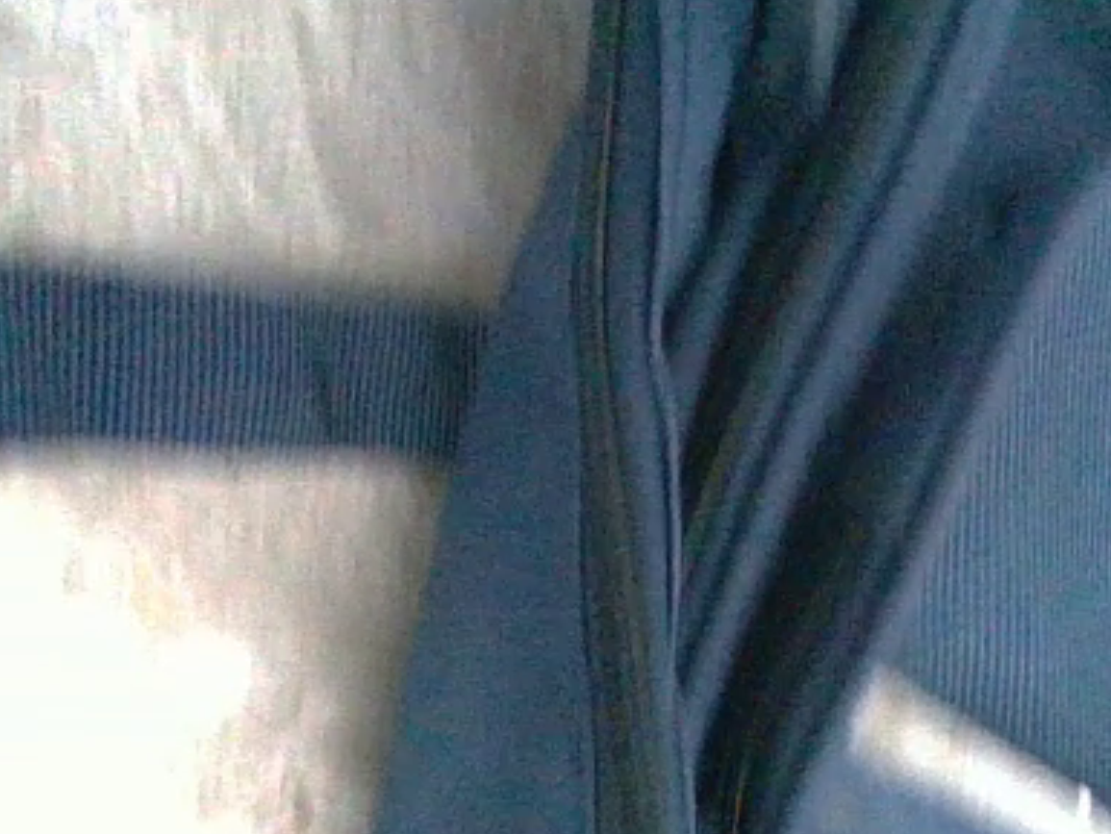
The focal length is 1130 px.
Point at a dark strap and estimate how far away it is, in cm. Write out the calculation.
Pixel: (82, 350)
Endpoints: (103, 440), (120, 280)
Span in pixels = sqrt((120 - 103)^2 + (440 - 280)^2) = 161 px
Actual span ≈ 2.0 cm
Distance = focal length * actual span / span in pixels = 1130 * 2.0 / 161 = 14.0 cm
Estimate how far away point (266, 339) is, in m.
0.152
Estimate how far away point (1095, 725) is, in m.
0.201
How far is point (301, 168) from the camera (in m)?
0.150
